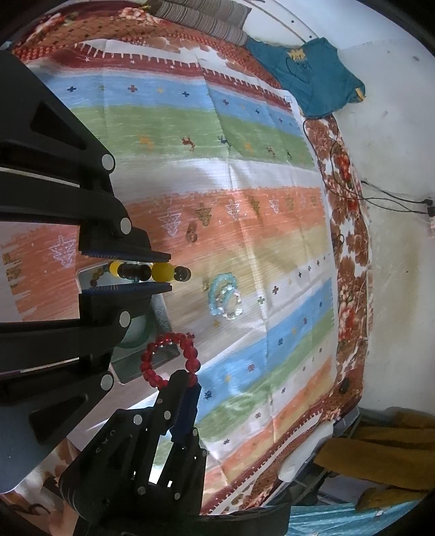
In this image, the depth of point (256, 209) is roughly 41.5 centimeters.
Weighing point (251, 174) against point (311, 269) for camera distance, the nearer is point (251, 174).
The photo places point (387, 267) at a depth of 71.7 centimeters.
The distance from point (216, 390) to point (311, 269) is 42.1 centimeters.
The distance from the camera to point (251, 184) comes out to 40.6 centimeters.
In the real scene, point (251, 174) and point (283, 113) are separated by 35.6 centimeters, point to point.
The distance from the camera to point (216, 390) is 36.7 centimeters.
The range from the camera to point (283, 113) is 49.7 centimeters.
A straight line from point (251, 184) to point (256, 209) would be 5.8 centimeters long.
